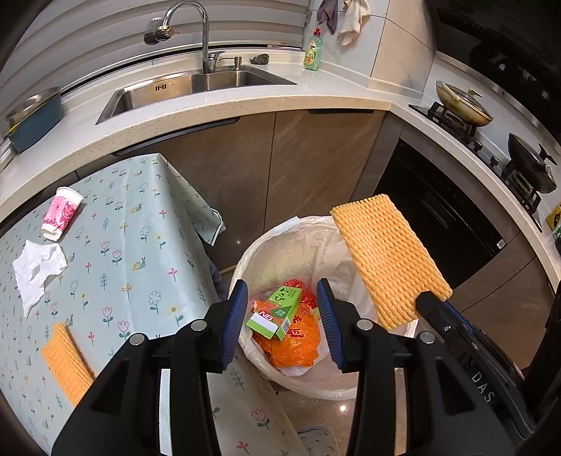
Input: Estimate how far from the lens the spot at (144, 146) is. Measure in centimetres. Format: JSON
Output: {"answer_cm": 36}
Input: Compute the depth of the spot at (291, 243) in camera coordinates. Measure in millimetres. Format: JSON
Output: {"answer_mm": 334}
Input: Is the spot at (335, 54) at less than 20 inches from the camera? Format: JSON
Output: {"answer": false}
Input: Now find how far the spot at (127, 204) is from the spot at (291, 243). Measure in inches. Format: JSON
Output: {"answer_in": 11}
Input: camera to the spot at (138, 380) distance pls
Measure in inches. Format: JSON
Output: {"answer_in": 2}
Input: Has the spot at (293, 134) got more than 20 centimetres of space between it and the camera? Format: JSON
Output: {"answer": true}
